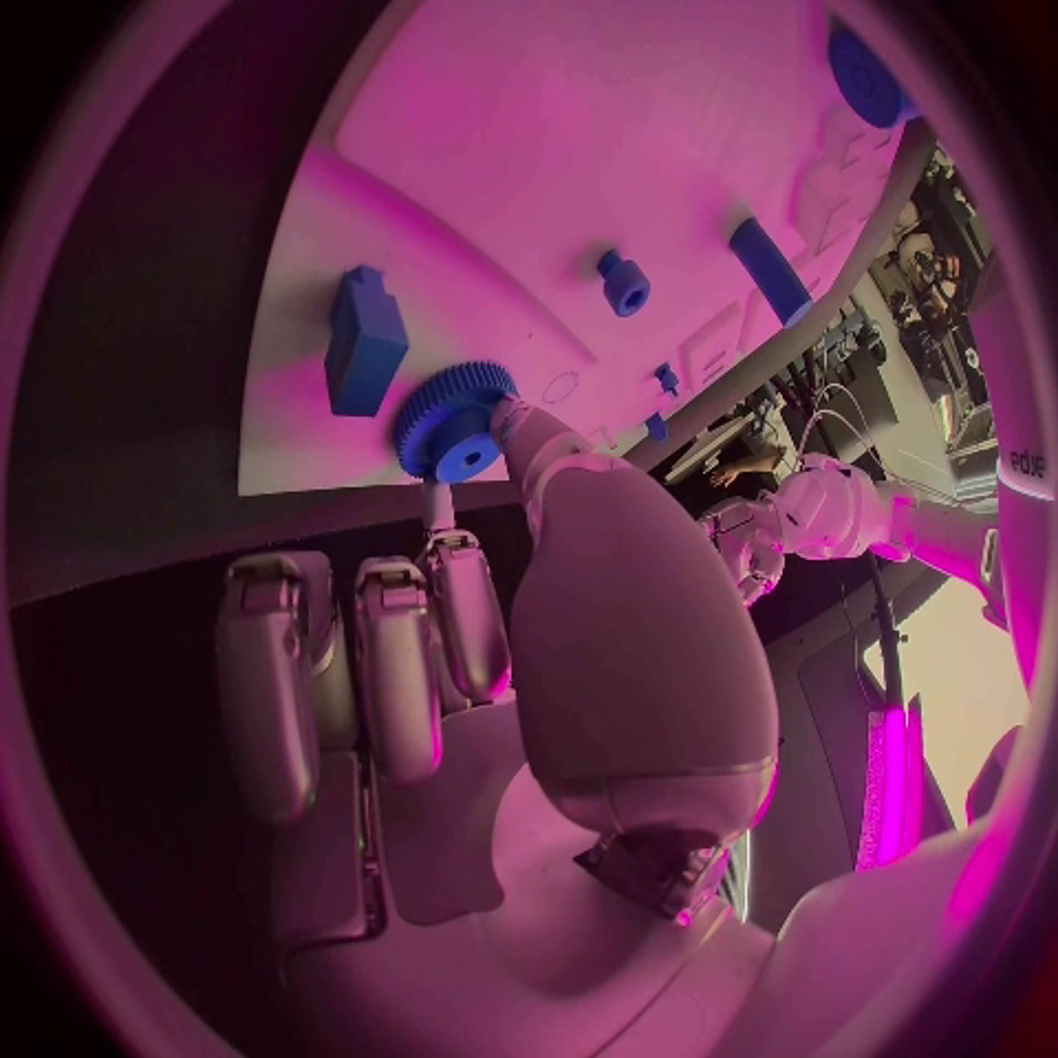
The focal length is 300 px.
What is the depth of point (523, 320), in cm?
10.3
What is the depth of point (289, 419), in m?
0.085
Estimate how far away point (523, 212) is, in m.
0.054
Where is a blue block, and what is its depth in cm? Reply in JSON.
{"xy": [362, 336], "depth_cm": 5.0}
